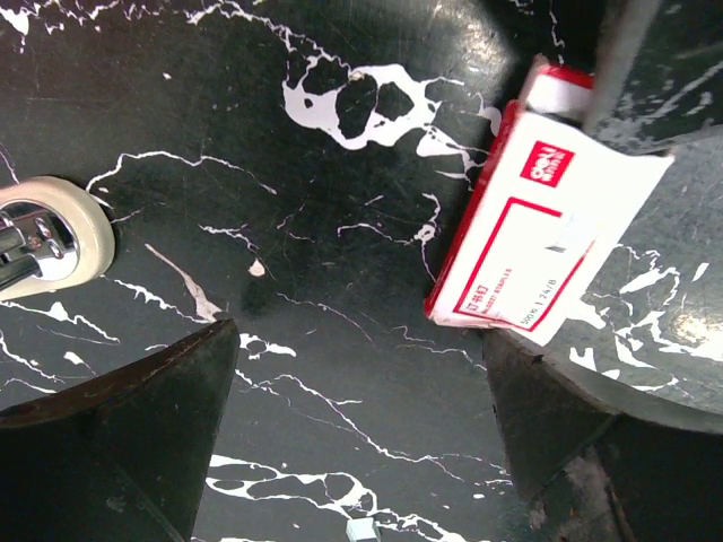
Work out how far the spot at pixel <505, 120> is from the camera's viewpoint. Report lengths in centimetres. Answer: Around 11.3 centimetres
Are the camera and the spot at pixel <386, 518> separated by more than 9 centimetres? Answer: Yes
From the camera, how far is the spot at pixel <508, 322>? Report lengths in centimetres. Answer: Around 13.9 centimetres
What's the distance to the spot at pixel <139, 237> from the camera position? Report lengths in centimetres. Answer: Around 14.9 centimetres
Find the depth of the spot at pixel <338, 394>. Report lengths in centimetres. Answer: Around 17.0 centimetres
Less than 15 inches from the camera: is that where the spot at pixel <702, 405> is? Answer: Yes
